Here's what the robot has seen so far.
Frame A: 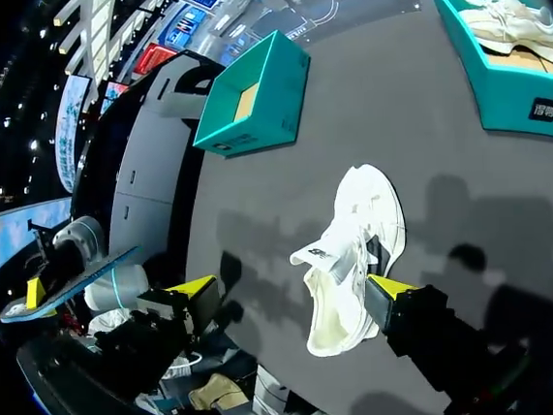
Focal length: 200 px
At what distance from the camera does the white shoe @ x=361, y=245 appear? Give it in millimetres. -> 226
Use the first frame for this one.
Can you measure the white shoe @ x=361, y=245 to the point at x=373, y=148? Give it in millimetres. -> 197
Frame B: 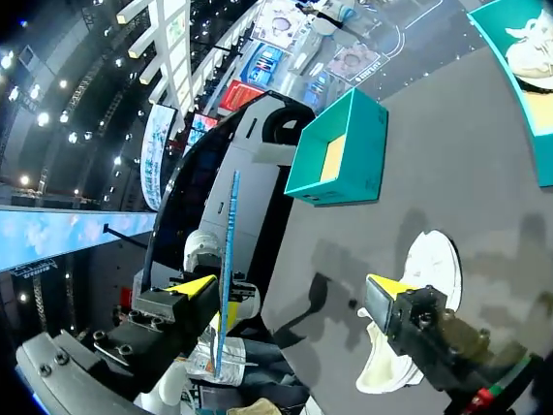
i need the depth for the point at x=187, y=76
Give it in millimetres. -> 6014
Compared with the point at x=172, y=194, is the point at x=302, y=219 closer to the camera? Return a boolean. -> true
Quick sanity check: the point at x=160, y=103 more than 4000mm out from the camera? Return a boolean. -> true
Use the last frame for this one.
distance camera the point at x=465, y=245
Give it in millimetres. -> 228
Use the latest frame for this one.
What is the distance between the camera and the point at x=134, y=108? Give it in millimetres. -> 4779
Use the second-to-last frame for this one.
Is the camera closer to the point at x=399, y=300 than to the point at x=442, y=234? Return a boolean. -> true
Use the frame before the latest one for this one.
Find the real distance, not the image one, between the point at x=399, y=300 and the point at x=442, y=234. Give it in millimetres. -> 240
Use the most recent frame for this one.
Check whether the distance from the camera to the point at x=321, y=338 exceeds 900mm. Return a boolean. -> false
